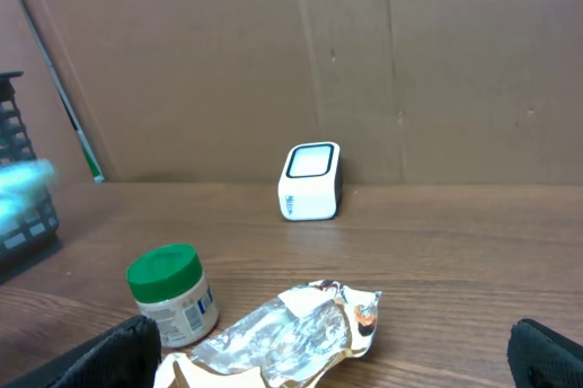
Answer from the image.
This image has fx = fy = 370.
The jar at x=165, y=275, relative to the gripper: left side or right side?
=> left
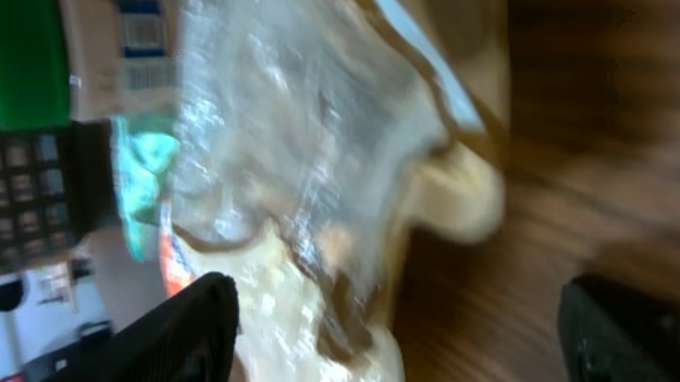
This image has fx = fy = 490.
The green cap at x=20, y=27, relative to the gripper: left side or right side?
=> left
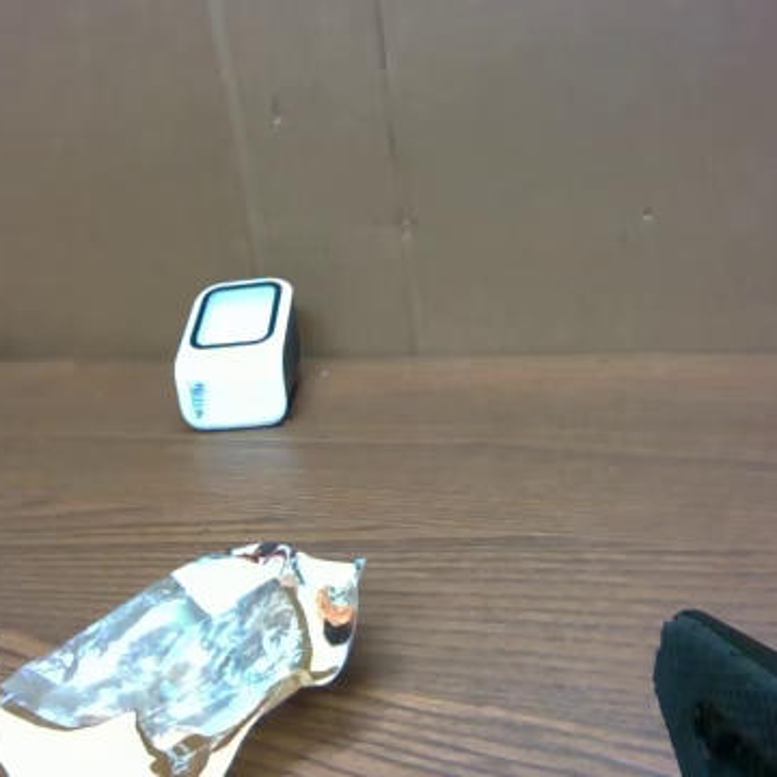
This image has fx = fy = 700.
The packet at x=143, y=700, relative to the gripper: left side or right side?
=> left
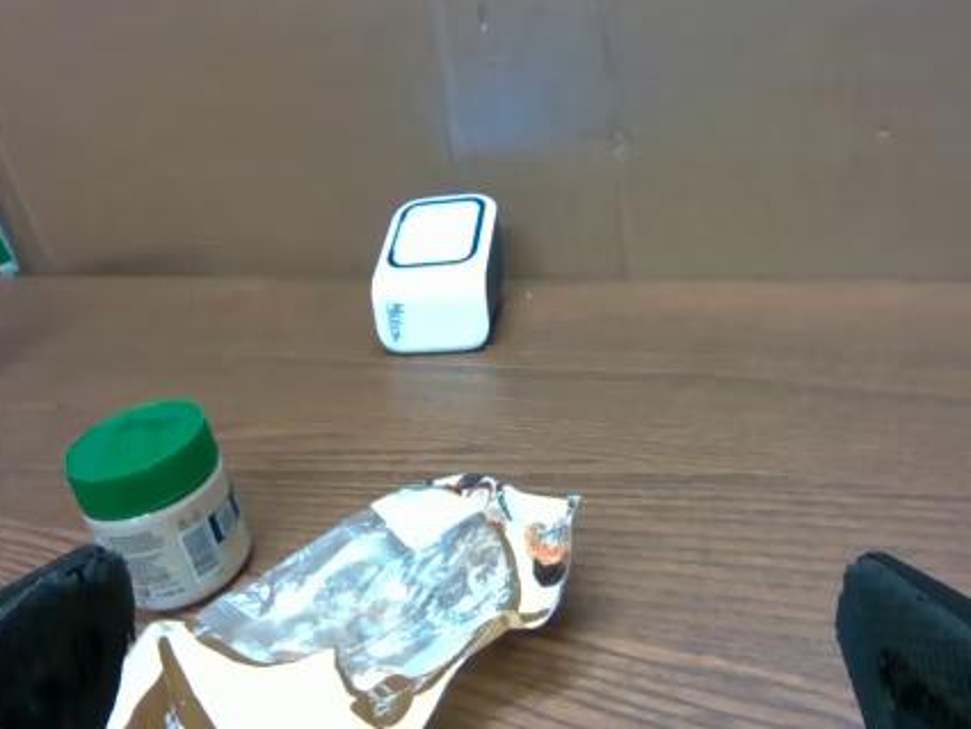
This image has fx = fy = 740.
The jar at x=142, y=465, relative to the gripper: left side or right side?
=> left
